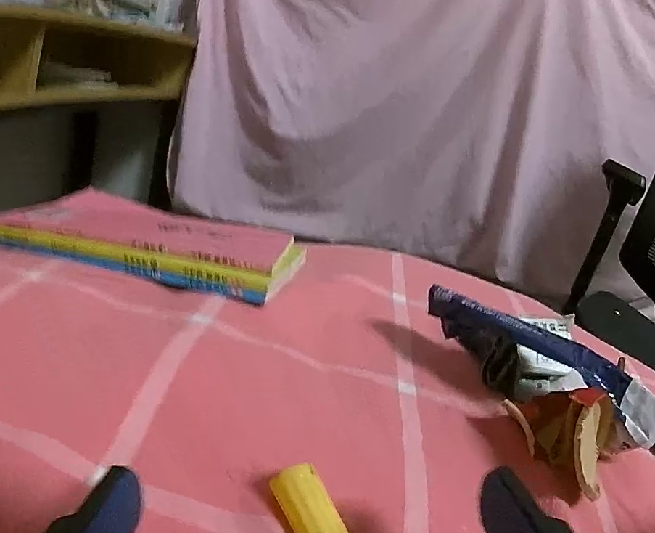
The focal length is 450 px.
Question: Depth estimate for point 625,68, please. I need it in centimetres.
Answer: 85.8 centimetres.

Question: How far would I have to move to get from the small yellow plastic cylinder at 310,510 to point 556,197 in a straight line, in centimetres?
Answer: Best guess: 105.4 centimetres.

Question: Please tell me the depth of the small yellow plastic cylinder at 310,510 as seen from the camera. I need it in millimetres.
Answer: That's 119 millimetres.

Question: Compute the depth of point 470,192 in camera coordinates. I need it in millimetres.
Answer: The depth is 1010 millimetres.

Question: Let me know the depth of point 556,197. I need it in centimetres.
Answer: Somewhere near 97.5 centimetres.

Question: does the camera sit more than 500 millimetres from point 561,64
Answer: yes

